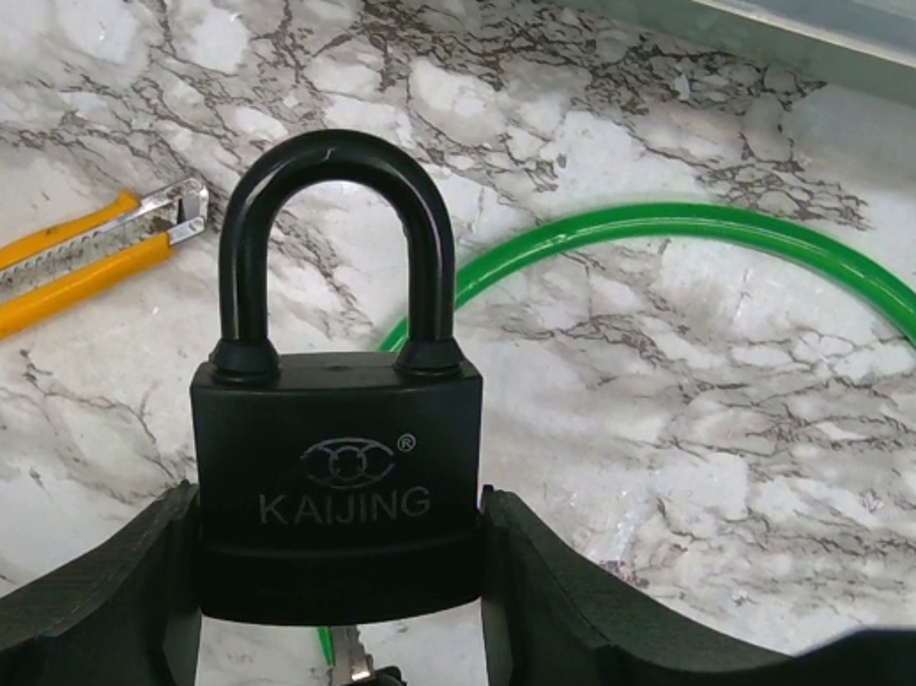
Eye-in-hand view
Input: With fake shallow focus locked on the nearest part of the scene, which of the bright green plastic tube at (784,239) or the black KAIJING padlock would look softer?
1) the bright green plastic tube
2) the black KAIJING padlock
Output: 1
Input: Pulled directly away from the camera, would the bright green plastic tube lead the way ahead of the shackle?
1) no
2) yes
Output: 2
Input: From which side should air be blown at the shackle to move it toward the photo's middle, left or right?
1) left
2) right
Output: 1
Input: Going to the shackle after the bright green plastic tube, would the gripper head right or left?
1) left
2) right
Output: 1
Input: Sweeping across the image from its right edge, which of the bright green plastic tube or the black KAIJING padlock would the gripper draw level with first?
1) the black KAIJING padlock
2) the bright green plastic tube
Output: 2
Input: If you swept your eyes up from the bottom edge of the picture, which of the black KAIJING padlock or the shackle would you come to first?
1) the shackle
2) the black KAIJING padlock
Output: 2
